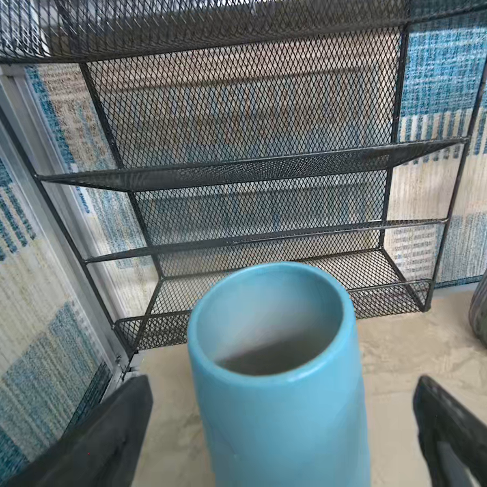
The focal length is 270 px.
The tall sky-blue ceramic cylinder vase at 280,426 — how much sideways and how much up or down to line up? right: 1 millimetre / down: 7 millimetres
